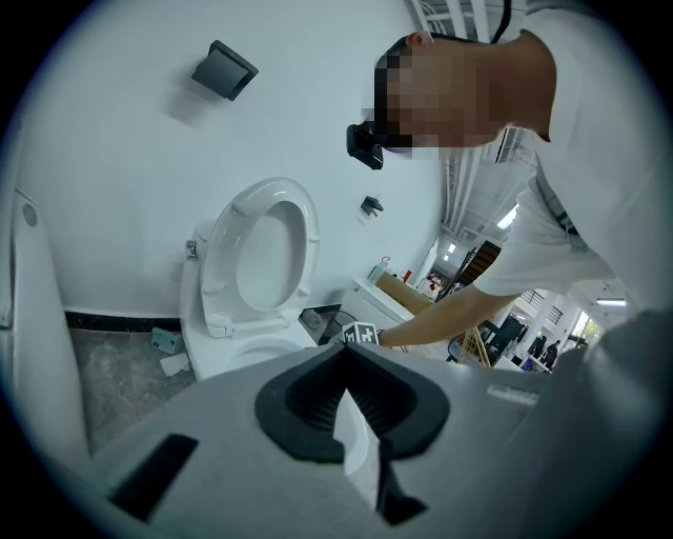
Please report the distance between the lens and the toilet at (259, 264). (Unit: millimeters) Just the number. 432
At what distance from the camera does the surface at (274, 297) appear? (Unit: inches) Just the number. 18.7
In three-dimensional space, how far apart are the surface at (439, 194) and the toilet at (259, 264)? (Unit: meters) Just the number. 3.079
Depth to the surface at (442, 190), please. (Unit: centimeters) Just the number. 244.8
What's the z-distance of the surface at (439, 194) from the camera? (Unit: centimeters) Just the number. 241.3
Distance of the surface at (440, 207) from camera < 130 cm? No
